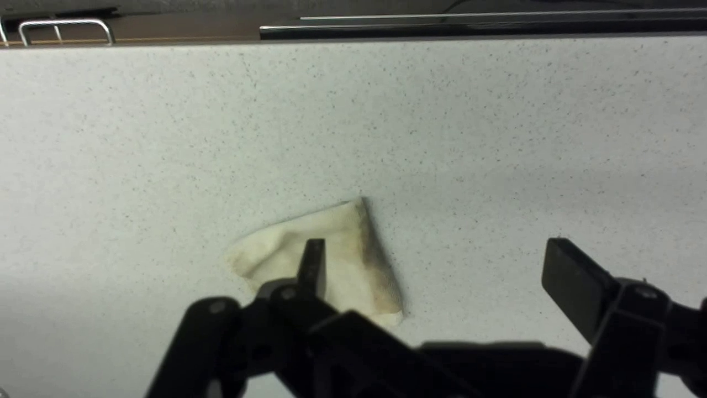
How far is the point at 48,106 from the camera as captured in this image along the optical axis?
369mm

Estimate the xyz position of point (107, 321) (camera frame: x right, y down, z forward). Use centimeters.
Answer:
(-30.5, 15.0, 49.8)

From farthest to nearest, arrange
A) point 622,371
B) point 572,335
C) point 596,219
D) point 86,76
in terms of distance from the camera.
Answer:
point 572,335 → point 596,219 → point 86,76 → point 622,371

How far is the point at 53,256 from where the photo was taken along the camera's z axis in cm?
45.4

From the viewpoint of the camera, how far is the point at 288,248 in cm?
39.7

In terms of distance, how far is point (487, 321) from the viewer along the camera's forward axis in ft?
1.464

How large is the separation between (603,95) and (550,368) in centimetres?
30.4

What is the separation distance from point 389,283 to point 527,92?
8.59 inches

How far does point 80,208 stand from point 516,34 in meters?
0.451

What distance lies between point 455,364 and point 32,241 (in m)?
0.520

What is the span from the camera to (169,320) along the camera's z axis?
0.488 meters

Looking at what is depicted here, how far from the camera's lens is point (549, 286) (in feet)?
0.512

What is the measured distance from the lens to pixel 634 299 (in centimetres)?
11.1

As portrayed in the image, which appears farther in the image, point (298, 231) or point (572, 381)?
point (298, 231)

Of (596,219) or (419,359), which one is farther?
(596,219)

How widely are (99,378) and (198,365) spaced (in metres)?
0.598

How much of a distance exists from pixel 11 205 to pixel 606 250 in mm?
604

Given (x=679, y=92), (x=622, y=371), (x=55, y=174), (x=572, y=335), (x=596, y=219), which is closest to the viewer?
(x=622, y=371)

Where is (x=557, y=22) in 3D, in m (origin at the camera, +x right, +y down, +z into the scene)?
(0.168, -0.148, 0.339)

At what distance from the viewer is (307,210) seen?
398 millimetres

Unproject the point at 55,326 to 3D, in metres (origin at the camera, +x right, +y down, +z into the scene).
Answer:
(-0.377, 0.159, 0.510)

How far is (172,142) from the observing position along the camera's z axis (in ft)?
1.231

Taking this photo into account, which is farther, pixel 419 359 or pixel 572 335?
pixel 572 335
